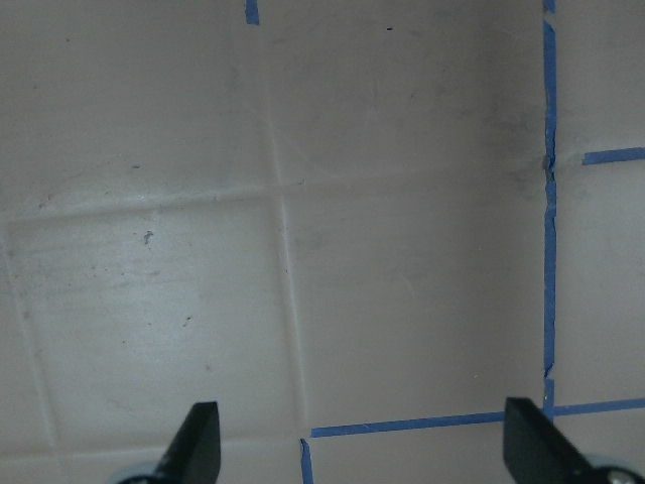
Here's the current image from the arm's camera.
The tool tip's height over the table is 254 millimeters.
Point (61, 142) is 0 millimeters above the table.
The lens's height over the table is 398 millimeters.
